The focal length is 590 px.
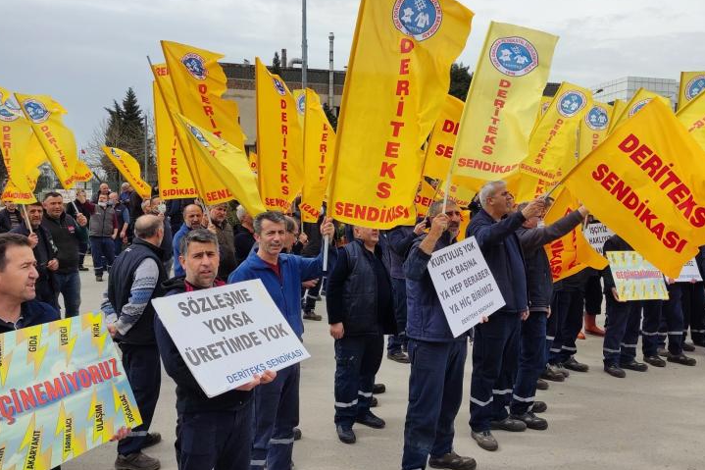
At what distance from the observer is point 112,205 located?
14833mm

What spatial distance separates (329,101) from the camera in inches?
1907

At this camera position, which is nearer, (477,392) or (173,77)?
(477,392)

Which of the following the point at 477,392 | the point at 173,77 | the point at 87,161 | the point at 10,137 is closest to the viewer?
the point at 477,392

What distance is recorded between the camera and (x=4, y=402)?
2581 mm

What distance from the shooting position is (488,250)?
4.99 metres

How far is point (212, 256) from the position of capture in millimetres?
3288

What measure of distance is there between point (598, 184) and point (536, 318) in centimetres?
173

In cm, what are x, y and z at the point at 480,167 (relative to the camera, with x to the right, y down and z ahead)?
(101, -53, 459)

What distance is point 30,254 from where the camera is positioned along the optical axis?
2.80 metres

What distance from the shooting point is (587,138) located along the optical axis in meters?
9.49

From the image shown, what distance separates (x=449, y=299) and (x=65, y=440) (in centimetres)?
258

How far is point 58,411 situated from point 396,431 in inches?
136

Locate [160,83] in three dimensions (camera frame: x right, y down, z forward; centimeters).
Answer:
(-209, -164, 645)

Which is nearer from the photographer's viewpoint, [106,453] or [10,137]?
[106,453]

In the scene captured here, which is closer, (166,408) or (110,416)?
(110,416)

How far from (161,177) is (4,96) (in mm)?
3717

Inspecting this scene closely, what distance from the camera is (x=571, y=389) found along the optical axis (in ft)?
22.6

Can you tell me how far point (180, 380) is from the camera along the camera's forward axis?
2980mm

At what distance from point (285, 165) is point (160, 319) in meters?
3.54

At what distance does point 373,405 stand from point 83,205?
1264 centimetres

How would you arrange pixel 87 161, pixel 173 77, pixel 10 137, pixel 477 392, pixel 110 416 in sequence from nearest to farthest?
pixel 110 416, pixel 477 392, pixel 173 77, pixel 10 137, pixel 87 161

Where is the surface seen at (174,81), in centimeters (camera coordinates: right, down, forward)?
(-187, -160, 623)
